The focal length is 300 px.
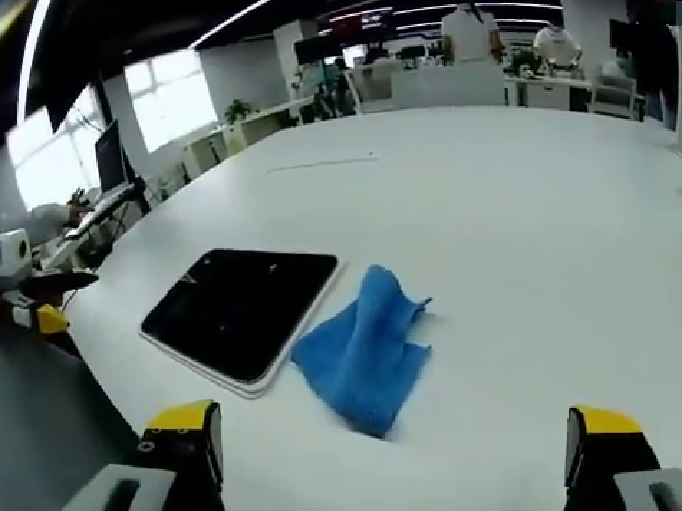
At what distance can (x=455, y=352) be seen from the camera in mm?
188

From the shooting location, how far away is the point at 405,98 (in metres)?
1.106

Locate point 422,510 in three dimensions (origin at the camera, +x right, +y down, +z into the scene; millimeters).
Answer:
(38, 132, 111)

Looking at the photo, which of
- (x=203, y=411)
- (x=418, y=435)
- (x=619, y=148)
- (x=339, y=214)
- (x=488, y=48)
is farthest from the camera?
(x=488, y=48)

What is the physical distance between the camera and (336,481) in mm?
137

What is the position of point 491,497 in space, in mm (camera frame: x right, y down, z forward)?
(74, 125, 104)

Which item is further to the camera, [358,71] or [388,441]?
[358,71]

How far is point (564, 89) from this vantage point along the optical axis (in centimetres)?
189.7

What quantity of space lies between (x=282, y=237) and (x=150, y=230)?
0.501 meters

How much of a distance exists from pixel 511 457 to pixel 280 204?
1.553ft

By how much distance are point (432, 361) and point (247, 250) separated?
27.8 centimetres

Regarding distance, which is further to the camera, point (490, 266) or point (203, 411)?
point (490, 266)

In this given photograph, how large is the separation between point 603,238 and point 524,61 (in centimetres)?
337.3

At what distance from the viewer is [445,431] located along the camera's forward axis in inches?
5.71

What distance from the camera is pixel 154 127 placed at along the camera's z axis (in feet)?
12.441

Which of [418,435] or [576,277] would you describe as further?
[576,277]

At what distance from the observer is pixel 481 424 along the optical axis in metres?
0.141

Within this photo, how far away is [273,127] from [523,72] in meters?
3.245

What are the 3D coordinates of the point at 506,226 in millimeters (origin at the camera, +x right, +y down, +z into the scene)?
(178, -35, 292)

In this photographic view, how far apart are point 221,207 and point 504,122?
0.758 metres

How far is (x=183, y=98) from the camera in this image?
4090 mm

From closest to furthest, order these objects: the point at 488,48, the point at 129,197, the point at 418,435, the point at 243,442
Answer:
the point at 418,435 → the point at 243,442 → the point at 129,197 → the point at 488,48

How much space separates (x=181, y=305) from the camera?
0.323 meters
